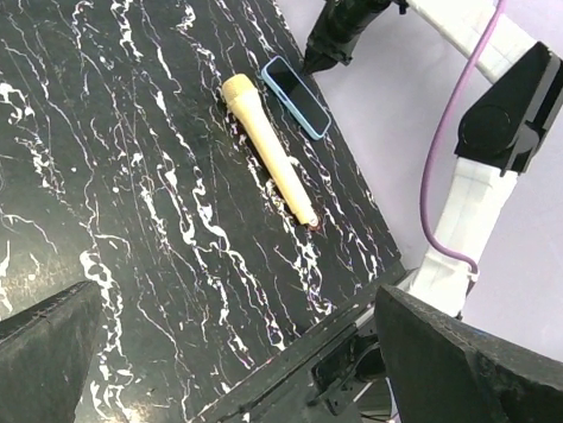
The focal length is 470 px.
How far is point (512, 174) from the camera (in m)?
0.530
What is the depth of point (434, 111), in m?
0.775
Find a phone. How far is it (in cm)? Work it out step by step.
Pixel: (279, 75)
Edges: (269, 63), (325, 132)
Span in the image = sqrt((325 - 269)^2 + (132 - 63)^2) = 89 px
True span ≈ 15.3 cm
Distance from the camera = focal length * true span / span in the image = 470 * 15.3 / 89 = 80.8 cm
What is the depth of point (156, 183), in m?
0.551
